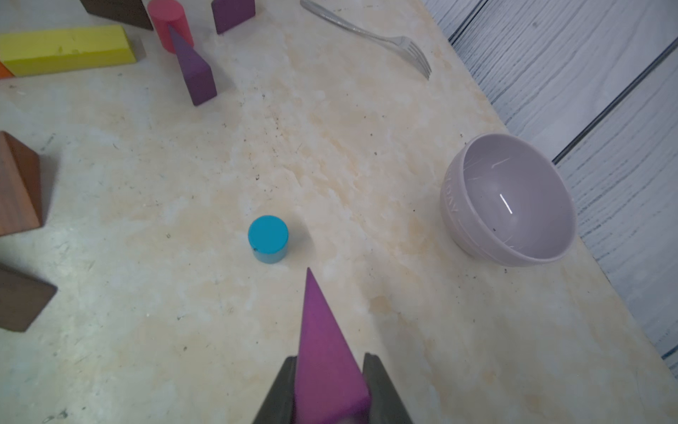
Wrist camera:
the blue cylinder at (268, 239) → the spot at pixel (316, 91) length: 191mm
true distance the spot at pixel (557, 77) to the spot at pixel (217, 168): 405mm
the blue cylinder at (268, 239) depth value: 176mm
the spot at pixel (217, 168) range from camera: 221mm
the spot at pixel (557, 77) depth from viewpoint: 305mm
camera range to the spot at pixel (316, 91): 288mm
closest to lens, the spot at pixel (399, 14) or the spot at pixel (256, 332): the spot at pixel (256, 332)
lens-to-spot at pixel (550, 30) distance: 306mm
